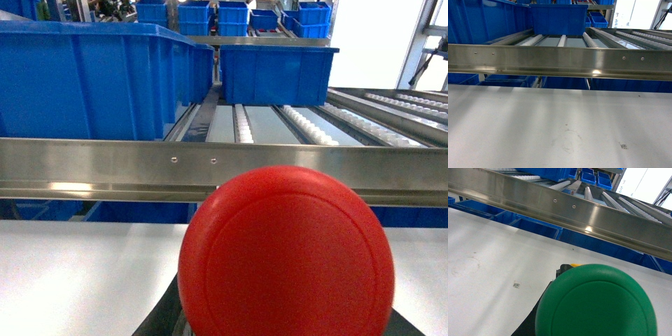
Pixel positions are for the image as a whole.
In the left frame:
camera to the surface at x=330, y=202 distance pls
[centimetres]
6.1 cm
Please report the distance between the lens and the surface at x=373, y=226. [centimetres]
6.2 cm
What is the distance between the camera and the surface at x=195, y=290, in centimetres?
6.2 cm
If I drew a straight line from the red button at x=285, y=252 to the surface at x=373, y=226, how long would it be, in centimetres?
2.1 cm
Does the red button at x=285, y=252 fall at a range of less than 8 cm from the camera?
yes
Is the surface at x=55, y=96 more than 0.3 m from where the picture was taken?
yes
